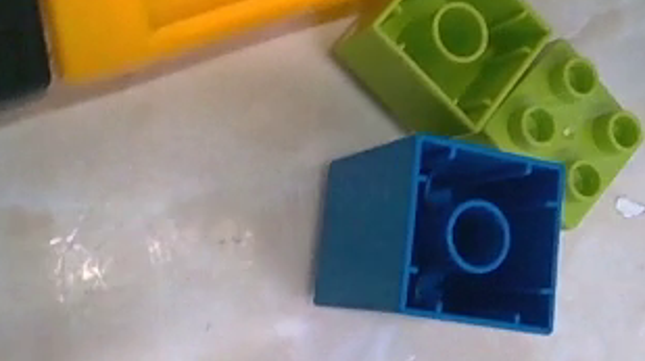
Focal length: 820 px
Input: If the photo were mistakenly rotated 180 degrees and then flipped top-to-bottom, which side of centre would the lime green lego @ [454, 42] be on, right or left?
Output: Left.
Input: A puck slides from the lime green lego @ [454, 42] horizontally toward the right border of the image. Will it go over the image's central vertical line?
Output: No.
